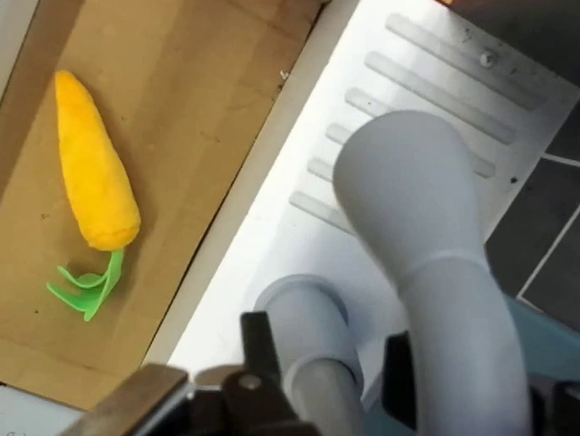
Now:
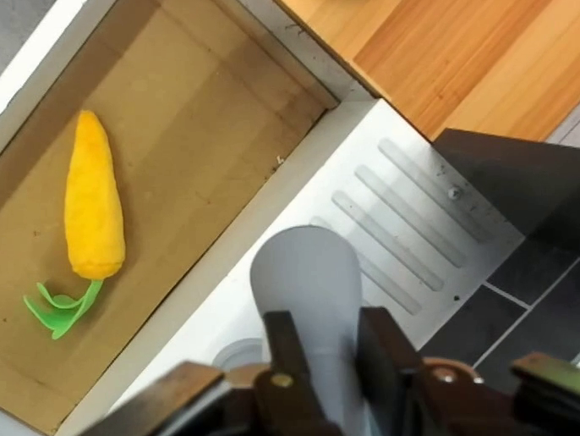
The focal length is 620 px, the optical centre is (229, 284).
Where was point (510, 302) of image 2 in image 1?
[579, 170]
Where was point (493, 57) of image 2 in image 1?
out of view
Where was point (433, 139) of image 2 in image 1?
[449, 0]
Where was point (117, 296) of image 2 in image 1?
[145, 262]
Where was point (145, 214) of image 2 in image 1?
[151, 169]
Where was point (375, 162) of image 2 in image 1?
[387, 45]
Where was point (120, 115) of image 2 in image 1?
[99, 67]
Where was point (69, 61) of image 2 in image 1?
[30, 20]
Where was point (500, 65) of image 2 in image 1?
out of view
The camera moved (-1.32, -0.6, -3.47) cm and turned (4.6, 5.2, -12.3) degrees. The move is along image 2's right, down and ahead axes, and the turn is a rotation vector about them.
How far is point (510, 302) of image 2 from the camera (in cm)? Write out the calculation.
Match in image 1: (579, 170)
Lens distortion: small
Without the rotation = (579, 170) rotated by (-4.6, -5.2, 12.3) degrees = (517, 291)
Shift in y = 291 - 302 = -11 px
Pixels from centre = 291 - 284 = 7 px
Depth = (focal length * move down - pixels from centre * move ahead) / shift = (620 * (-0.6) - 7 * (-3.47)) / (-11) = (-372 - (-24.29)) / (-11) = -347.71 / (-11) = 31.6 cm
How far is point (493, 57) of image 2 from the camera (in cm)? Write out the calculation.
Match in image 1: out of view, so can't triangulate
Estimated depth ≈ 32.5 cm
